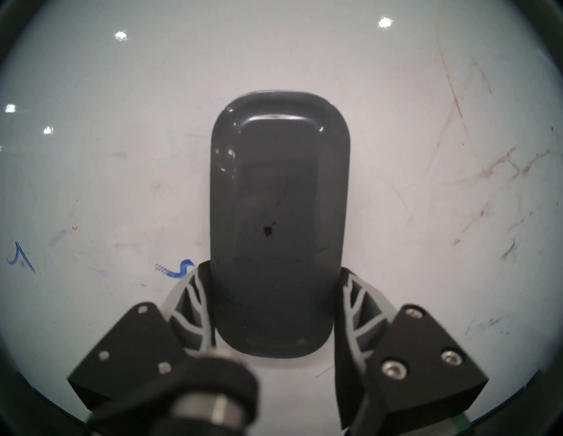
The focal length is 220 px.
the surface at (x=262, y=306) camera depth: 10 cm
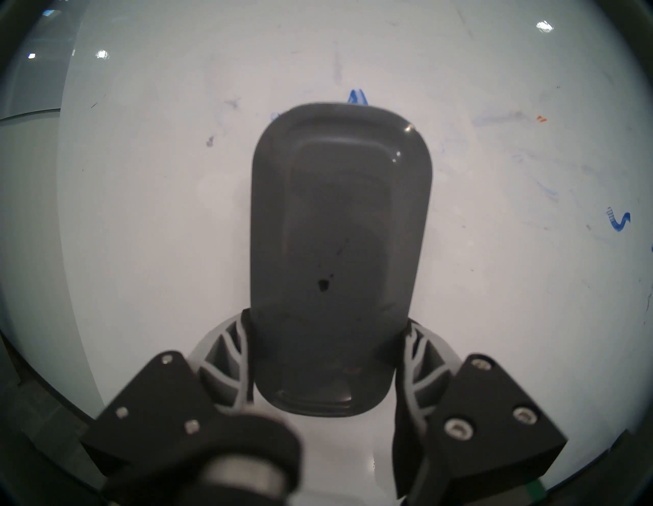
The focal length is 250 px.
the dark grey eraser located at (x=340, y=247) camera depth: 9 cm
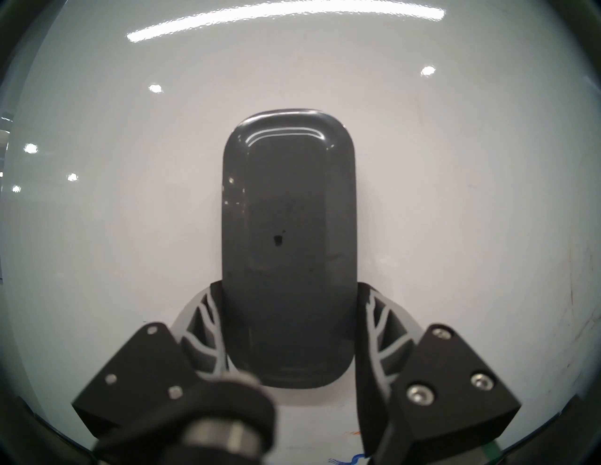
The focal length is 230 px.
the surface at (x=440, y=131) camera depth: 11 cm
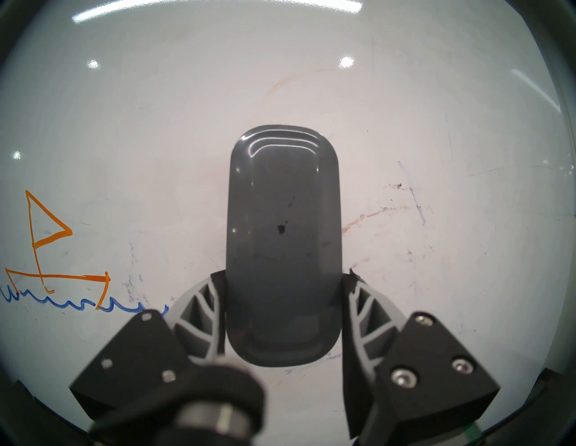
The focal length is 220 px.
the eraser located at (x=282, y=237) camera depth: 11 cm
